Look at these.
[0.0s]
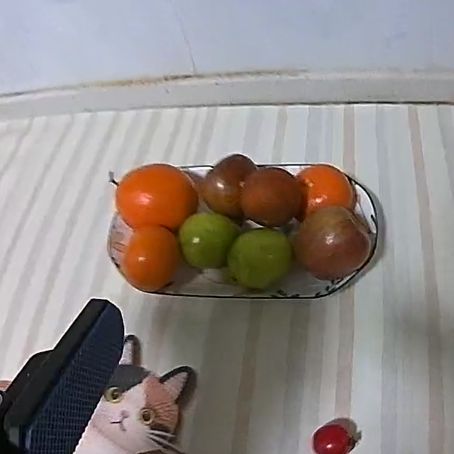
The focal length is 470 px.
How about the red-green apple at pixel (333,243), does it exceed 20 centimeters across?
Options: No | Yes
No
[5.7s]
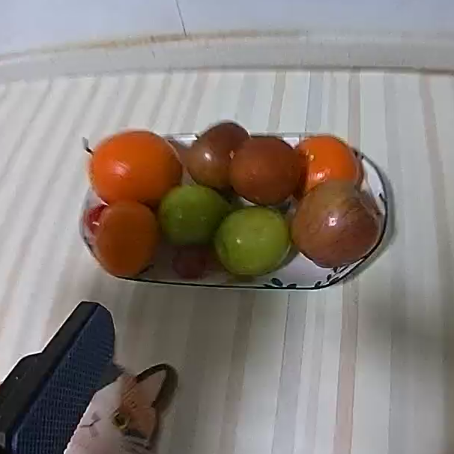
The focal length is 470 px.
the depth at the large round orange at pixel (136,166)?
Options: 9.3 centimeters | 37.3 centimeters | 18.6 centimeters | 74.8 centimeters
37.3 centimeters
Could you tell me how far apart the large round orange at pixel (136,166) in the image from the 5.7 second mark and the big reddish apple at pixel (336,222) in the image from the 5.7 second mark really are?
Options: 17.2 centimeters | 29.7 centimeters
17.2 centimeters
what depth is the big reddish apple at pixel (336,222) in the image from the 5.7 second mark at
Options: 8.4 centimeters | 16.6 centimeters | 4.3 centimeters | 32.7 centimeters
32.7 centimeters
